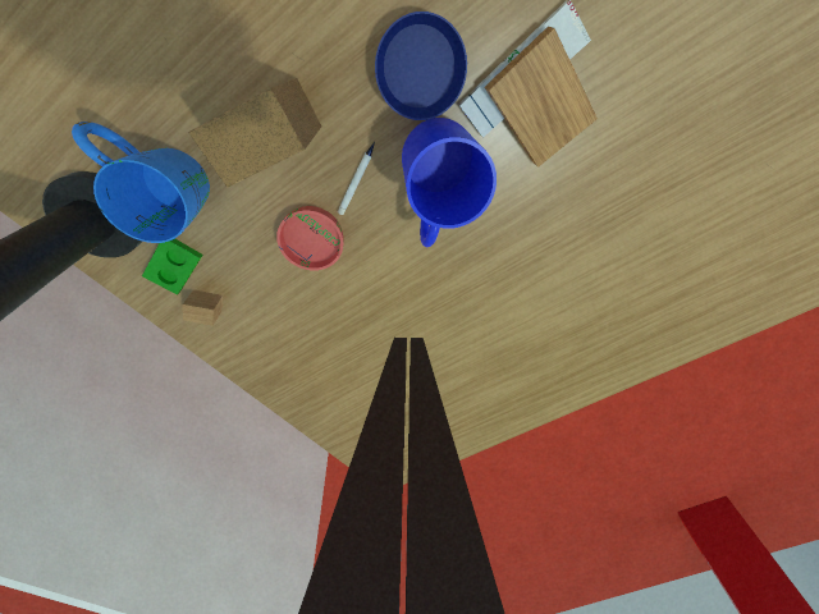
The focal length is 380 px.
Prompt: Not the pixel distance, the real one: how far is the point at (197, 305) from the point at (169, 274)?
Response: 5.2 centimeters

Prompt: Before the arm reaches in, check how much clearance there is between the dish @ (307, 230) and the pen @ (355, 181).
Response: 0.7 centimeters

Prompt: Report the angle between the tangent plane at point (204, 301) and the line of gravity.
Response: 1°

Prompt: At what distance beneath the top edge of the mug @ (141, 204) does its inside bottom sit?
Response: 6.9 centimeters

